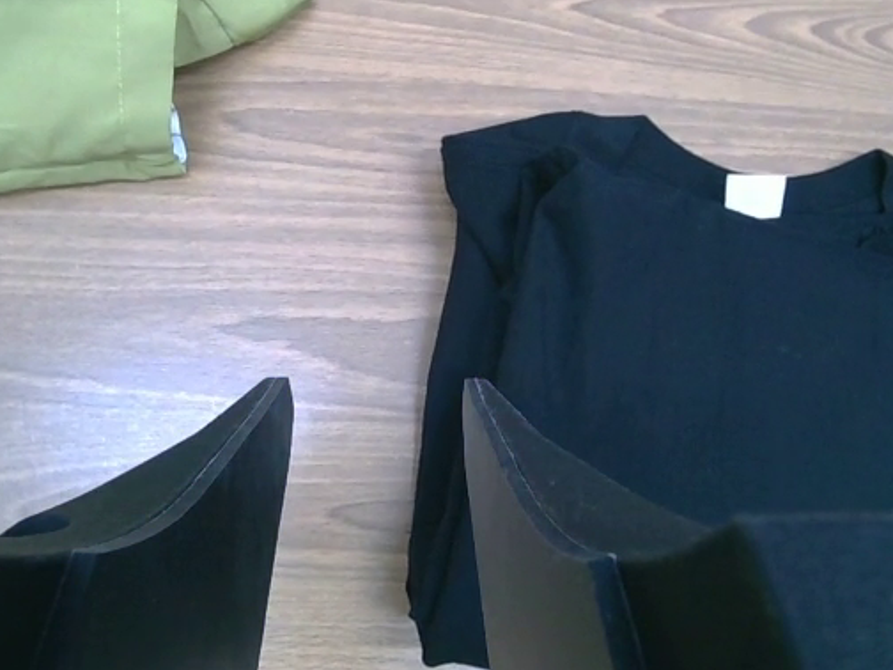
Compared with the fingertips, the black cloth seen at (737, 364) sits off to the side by 140 millimeters right.
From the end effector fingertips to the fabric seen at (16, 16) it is 211 millimeters.
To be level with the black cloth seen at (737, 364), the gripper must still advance 79 millimeters.
